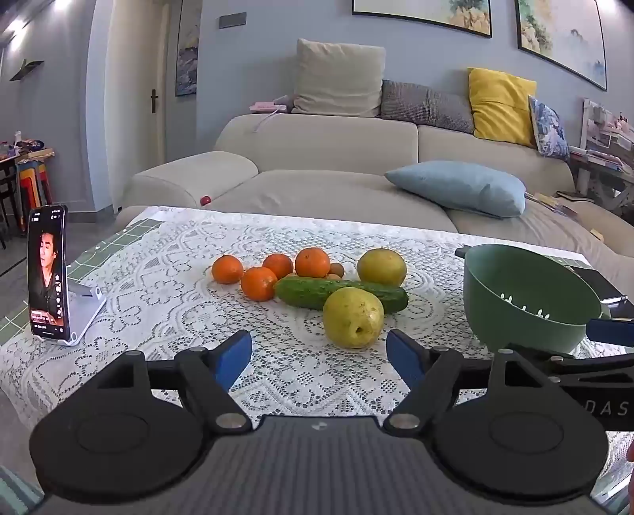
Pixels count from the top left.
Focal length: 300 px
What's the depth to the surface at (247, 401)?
0.8 ft.
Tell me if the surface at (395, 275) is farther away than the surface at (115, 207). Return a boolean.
False
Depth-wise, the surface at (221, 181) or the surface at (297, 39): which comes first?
The surface at (221, 181).
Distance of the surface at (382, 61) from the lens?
4.0 ft.
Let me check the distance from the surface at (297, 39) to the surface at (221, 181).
3.2 ft.
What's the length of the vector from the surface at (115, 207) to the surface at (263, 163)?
5.4 ft.
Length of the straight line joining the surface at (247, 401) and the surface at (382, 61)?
5.1 ft.
